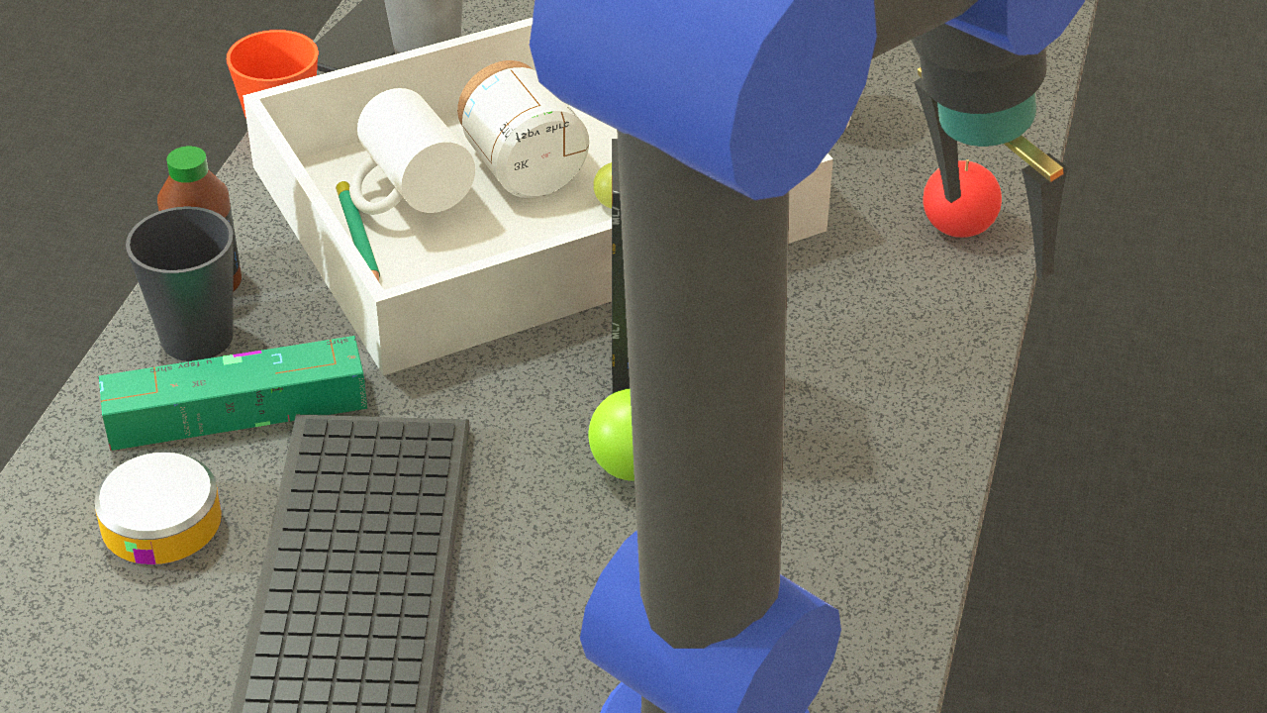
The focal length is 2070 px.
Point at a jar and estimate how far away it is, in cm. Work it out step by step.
Pixel: (522, 130)
Opposite edges: (476, 74), (566, 182)
Span in pixels = √((566 - 476)² + (182 - 74)²) = 141 px
Actual span ≈ 12.0 cm
Distance from the camera = focal length · actual span / span in pixels = 2070 · 12.0 / 141 = 176.2 cm
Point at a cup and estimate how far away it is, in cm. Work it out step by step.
Pixel: (188, 294)
Opposite edges: (179, 207), (179, 358)
Span in pixels = 358 - 207 = 151 px
Actual span ≈ 11.7 cm
Distance from the camera = focal length · actual span / span in pixels = 2070 · 11.7 / 151 = 160.4 cm
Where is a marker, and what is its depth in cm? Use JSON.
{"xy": [356, 227], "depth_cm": 171.6}
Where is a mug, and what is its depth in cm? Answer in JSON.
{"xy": [411, 154], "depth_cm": 167.5}
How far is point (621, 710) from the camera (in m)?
1.320
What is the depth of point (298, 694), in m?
1.351
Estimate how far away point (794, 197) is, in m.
1.697
